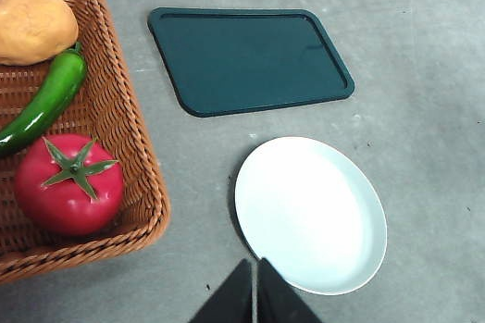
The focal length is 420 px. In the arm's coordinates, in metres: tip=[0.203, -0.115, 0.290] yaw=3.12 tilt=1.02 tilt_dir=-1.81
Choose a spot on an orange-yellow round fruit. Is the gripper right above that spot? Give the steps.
Orange-yellow round fruit: at (24, 27)
Going straight down, the gripper lands: below the picture
Gap right in the picture ≈ -0.158 m
Gap up in the picture ≈ 0.276 m
Picture right, in the arm's axes = (cos(yaw), sin(yaw)) = (cos(3.12), sin(3.12)) = (-1.000, 0.022)
Picture up, in the arm's axes = (-sin(yaw), cos(yaw)) = (-0.022, -1.000)
Move = gap right * picture right + gap up * picture up = -0.158 * (-1.000, 0.022) + 0.276 * (-0.022, -1.000) = (0.152, -0.279) m
Target = tip + move = (0.203, -0.115) + (0.152, -0.279) = (0.355, -0.394) m
Distance to move = sqrt(0.152^2 + (-0.279)^2) = 0.318 m
Lined up (within 0.02 m)? 0.318 >= 0.02, so no
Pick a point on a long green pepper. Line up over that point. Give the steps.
Long green pepper: at (35, 114)
Going straight down, the gripper lands: below the picture
Gap right in the picture ≈ -0.133 m
Gap up in the picture ≈ 0.210 m
Picture right, in the arm's axes = (cos(yaw), sin(yaw)) = (cos(3.12), sin(3.12)) = (-1.000, 0.022)
Picture up, in the arm's axes = (-sin(yaw), cos(yaw)) = (-0.022, -1.000)
Move = gap right * picture right + gap up * picture up = -0.133 * (-1.000, 0.022) + 0.210 * (-0.022, -1.000) = (0.128, -0.213) m
Target = tip + move = (0.203, -0.115) + (0.128, -0.213) = (0.331, -0.328) m
Distance to move = sqrt(0.128^2 + (-0.213)^2) = 0.249 m
Lined up before the move (within 0.02 m)? 0.249 >= 0.02, so no
